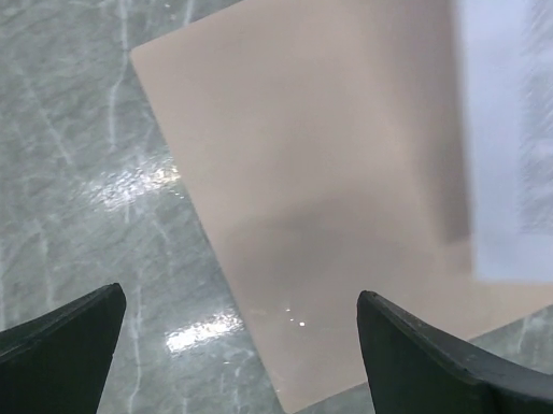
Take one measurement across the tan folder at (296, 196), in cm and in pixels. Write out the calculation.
Real size ≈ 20.9 cm
Edges: (208, 235), (459, 125)
Apparent size = √((459 − 208)² + (235 − 125)²) = 274 px
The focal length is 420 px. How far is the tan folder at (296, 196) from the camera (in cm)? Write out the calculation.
Distance from the camera = focal length × real size / apparent size = 420 × 20.9 / 274 = 32.0 cm
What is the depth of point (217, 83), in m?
0.308
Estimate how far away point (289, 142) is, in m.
0.315
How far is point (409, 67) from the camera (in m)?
0.311
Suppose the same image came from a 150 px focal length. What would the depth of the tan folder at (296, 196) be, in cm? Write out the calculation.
Distance from the camera = focal length × real size / apparent size = 150 × 20.9 / 274 = 11.4 cm
